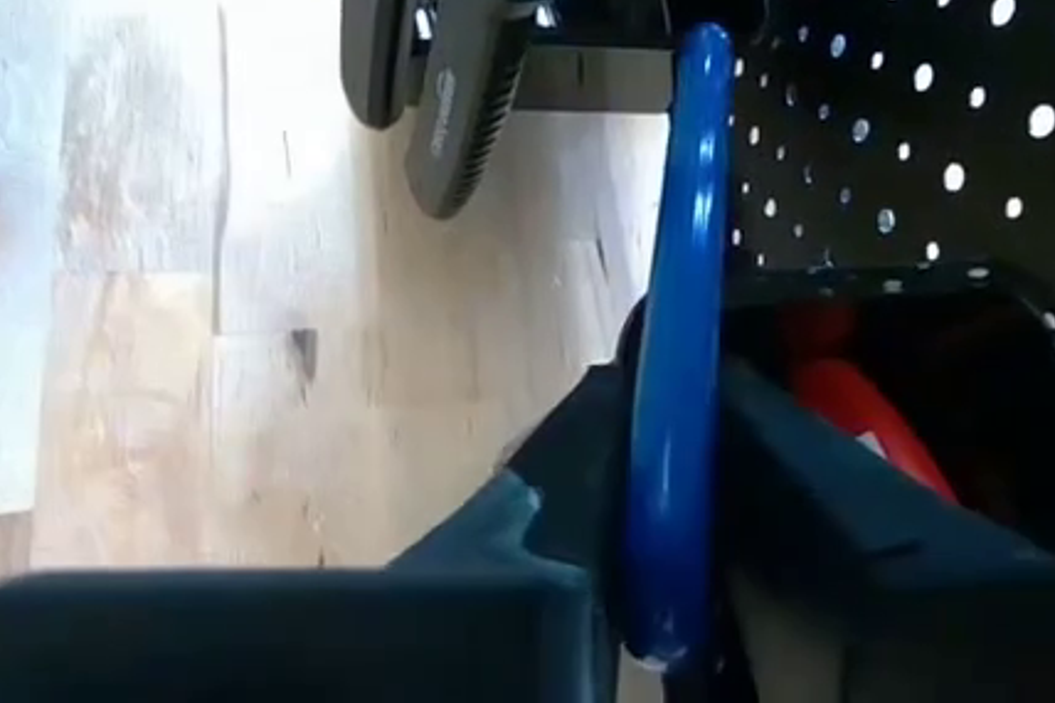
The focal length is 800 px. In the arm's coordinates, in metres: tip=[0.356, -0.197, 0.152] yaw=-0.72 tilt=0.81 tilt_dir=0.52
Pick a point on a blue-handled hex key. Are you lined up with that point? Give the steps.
Blue-handled hex key: at (684, 260)
Going straight down, the gripper lands at: (464, 508)
Offset right in the image ≈ -0.006 m, after correcting for the viewing angle (in raw pixels, the point is right of the landing spot)
Offset up in the image ≈ 0.012 m
Image right, in the arm's axes = (cos(yaw), sin(yaw)) = (cos(-0.72), sin(-0.72)) = (0.752, -0.659)
Image up, in the arm's axes = (-sin(yaw), cos(yaw)) = (0.659, 0.752)
Move = offset right * image right + offset up * image up = -0.006 * (0.752, -0.659) + 0.012 * (0.659, 0.752) = (0.003, 0.013) m
Goal = tip + move = (0.356, -0.197) + (0.003, 0.013) = (0.359, -0.184) m
Length of the move = sqrt(0.003^2 + 0.013^2) = 0.013 m
Lined up (within 0.02 m)? 0.013 < 0.02, so yes
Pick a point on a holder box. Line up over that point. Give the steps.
Holder box: at (952, 408)
Going straight down, the gripper lands at: (464, 508)
Offset right in the image ≈ 0.066 m
Offset up in the image ≈ 0.007 m
Image right, in the arm's axes = (cos(yaw), sin(yaw)) = (cos(-0.72), sin(-0.72)) = (0.752, -0.659)
Image up, in the arm's axes = (-sin(yaw), cos(yaw)) = (0.659, 0.752)
Move = offset right * image right + offset up * image up = 0.066 * (0.752, -0.659) + 0.007 * (0.659, 0.752) = (0.054, -0.038) m
Goal = tip + move = (0.356, -0.197) + (0.054, -0.038) = (0.410, -0.235) m
Length of the move = sqrt(0.054^2 + (-0.038)^2) = 0.066 m
Lined up before moving (within 0.02 m)? 0.066 >= 0.02, so no
